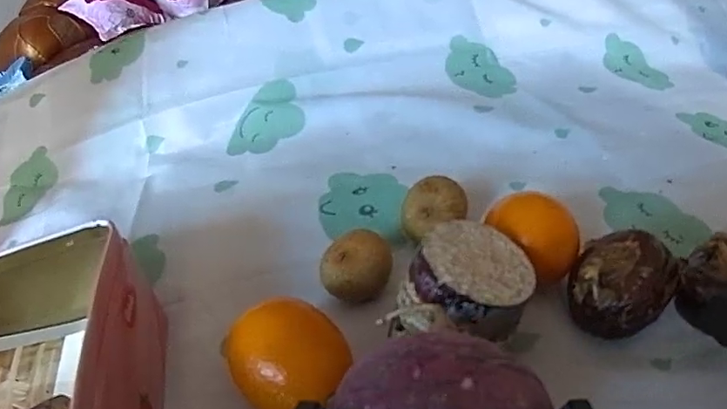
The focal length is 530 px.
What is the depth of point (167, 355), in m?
0.18
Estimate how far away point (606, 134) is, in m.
0.27
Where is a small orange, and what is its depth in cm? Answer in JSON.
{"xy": [285, 356], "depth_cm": 14.2}
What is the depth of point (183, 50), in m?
0.31
